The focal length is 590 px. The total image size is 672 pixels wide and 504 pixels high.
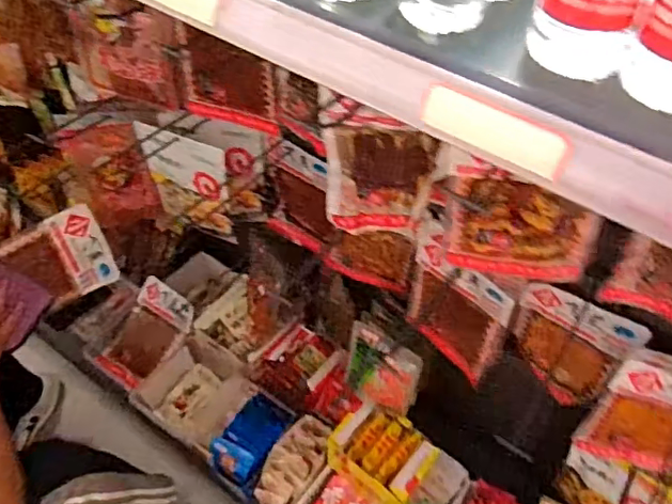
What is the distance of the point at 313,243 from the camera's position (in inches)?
46.31

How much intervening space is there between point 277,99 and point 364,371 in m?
0.55

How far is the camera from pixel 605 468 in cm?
93.7

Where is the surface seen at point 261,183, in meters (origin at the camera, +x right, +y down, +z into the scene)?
(-0.137, -0.132, 1.126)

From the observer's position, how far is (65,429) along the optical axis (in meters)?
1.59

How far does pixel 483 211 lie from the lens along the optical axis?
2.141ft

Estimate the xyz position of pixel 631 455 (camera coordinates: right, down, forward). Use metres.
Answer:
(0.440, 0.300, 0.870)

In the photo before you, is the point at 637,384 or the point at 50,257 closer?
the point at 637,384

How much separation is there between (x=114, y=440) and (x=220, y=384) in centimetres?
44.3

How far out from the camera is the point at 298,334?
1351 mm

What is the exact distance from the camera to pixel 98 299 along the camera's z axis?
1530mm

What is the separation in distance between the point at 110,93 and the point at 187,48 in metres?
0.21

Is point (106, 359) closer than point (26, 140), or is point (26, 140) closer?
point (106, 359)

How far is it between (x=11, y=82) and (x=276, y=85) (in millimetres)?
475

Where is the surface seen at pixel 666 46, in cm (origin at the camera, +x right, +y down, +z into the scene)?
(19.6, -12.2, 33.1)

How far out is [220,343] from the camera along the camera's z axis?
141.5 cm

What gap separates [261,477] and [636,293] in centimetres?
84.0

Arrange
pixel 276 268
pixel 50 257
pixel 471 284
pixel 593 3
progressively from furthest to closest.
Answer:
pixel 276 268 → pixel 50 257 → pixel 471 284 → pixel 593 3

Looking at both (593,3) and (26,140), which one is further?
(26,140)

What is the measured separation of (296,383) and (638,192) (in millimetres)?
1089

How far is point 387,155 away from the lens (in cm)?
68.8

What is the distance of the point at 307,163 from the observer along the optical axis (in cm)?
99.6

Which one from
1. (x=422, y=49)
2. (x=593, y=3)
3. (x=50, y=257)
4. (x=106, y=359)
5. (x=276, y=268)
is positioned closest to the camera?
(x=593, y=3)
